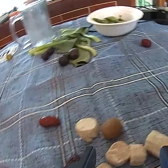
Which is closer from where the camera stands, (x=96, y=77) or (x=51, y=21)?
(x=96, y=77)

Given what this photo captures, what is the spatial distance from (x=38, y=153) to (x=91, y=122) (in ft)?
0.28

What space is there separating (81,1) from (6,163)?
1.02 meters

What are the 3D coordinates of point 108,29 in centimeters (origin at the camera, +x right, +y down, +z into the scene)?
(5.3, -13.6, 35.8)

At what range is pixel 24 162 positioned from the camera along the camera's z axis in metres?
0.17

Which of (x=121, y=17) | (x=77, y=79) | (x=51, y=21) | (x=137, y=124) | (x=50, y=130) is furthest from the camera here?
(x=51, y=21)

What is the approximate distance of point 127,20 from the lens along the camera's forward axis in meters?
0.40

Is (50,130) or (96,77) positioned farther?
(96,77)

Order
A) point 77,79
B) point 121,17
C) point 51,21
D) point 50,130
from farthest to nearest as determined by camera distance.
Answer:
1. point 51,21
2. point 121,17
3. point 77,79
4. point 50,130

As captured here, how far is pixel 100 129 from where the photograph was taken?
182 mm

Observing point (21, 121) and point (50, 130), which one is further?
point (21, 121)

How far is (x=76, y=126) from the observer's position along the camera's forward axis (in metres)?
0.18

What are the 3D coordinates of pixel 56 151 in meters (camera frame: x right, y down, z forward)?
(-0.038, 0.081, 0.176)

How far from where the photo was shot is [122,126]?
0.18m

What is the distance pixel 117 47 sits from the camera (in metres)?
0.32

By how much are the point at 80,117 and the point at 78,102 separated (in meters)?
0.03

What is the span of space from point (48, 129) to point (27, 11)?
331 mm

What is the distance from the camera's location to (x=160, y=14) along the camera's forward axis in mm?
399

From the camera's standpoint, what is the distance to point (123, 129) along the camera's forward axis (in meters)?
0.17

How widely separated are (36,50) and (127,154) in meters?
0.38

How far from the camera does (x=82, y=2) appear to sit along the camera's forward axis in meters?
0.95

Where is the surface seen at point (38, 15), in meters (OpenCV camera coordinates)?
(-0.140, -0.194, 0.385)

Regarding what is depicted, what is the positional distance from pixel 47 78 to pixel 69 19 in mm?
820
